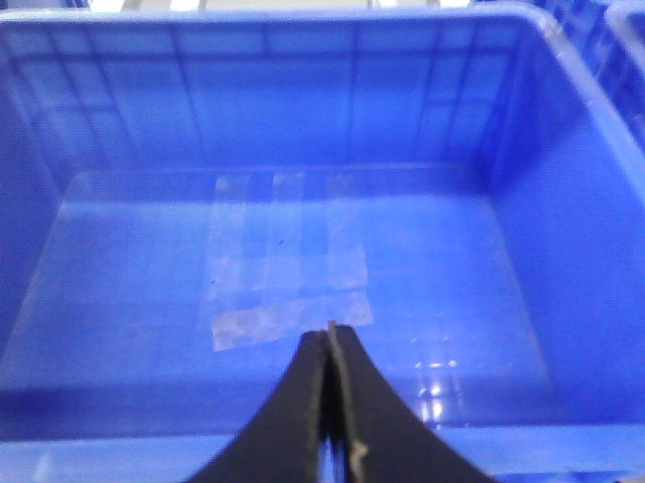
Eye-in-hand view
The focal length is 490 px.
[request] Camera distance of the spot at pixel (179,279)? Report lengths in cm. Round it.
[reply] 38 centimetres
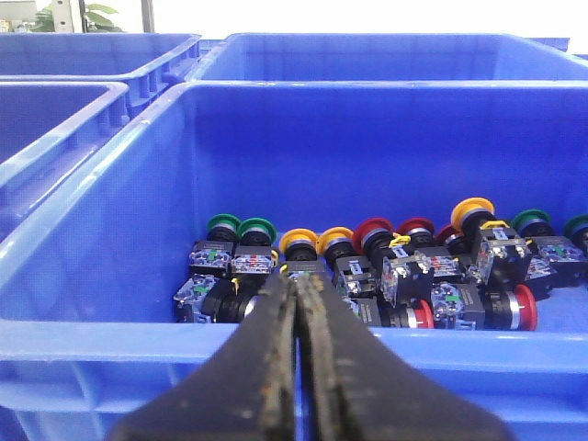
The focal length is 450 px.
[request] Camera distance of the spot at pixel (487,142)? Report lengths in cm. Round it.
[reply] 42 centimetres
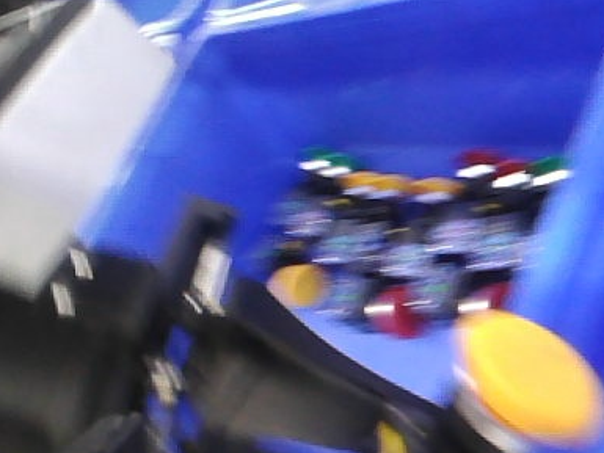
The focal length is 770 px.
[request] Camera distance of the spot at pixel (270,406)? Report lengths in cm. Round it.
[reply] 21 centimetres
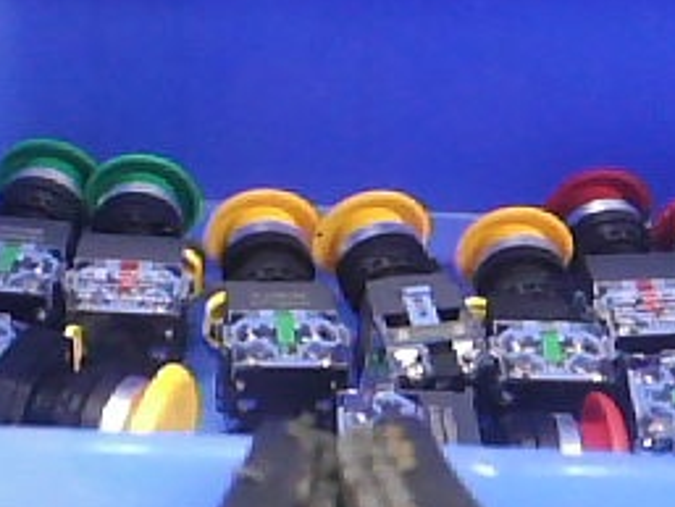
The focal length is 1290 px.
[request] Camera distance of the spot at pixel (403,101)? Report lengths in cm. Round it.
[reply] 44 centimetres
